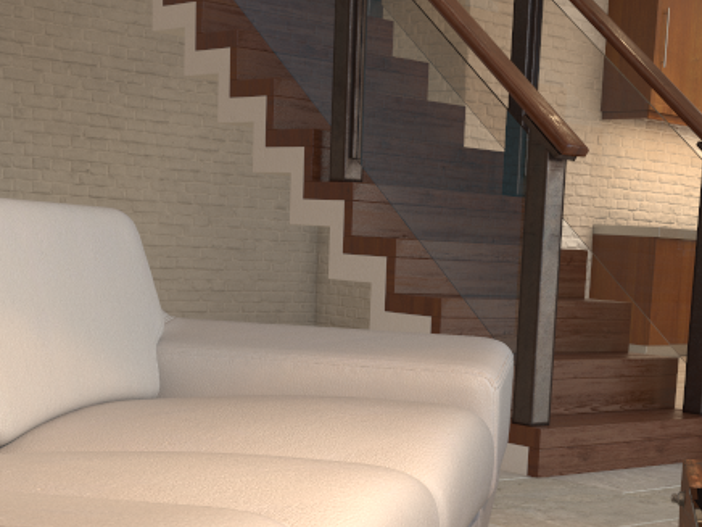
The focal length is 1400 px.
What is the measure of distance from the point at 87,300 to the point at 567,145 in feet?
7.01

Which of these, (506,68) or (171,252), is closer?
(506,68)

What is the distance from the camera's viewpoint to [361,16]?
5.25 metres

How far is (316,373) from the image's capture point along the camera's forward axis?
285cm

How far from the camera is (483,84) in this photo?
475 centimetres

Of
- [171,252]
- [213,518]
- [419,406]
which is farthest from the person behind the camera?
[171,252]

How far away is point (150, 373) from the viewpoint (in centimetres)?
283

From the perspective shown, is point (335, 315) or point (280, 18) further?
point (335, 315)

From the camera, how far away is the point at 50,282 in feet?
8.21

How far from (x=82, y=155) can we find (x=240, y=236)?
1.30 m

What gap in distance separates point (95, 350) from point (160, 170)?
292 inches

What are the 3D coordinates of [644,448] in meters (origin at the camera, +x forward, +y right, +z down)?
(4.76, 1.01, 0.63)

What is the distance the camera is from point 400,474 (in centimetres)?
186

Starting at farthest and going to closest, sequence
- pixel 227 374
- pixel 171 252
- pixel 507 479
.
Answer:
pixel 171 252 → pixel 507 479 → pixel 227 374

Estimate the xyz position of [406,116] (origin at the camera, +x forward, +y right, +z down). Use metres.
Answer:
(5.05, 0.20, -0.50)

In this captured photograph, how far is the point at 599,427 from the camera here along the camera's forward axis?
15.1 feet

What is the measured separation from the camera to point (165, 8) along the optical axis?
6.19 metres

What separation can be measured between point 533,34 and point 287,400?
11.8ft

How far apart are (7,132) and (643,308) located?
5149 millimetres

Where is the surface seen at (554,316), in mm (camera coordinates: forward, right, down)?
(4520, 653, 166)

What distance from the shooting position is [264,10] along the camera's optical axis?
5.72m

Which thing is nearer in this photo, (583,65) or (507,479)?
(507,479)

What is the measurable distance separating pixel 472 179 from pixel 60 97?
5.23m
